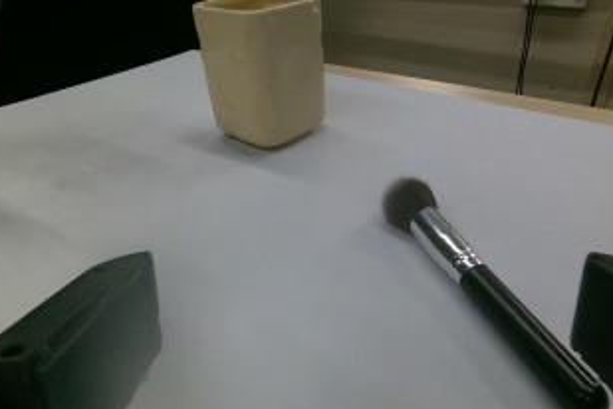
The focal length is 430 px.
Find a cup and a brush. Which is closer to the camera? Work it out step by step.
Cup: pixel (260, 68), depth ≈ 32.1 cm
Brush: pixel (492, 298), depth ≈ 19.7 cm
Compare the depths: 19.7 < 32.1
Answer: brush
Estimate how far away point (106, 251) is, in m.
0.27
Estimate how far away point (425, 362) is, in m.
0.19
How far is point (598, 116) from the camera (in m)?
0.44
